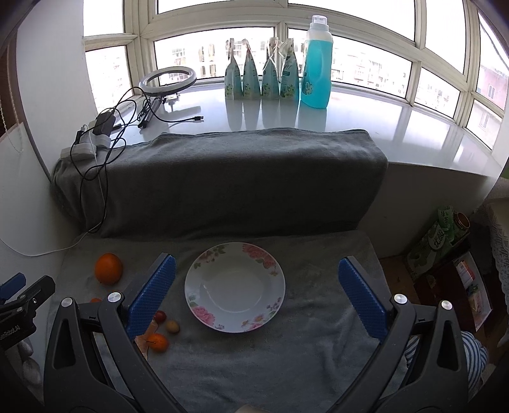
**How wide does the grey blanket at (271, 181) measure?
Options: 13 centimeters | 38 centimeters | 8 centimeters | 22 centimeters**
22 centimeters

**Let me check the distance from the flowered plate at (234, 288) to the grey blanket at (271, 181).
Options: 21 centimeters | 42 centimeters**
21 centimeters

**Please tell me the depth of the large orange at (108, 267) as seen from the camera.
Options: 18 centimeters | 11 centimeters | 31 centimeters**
31 centimeters

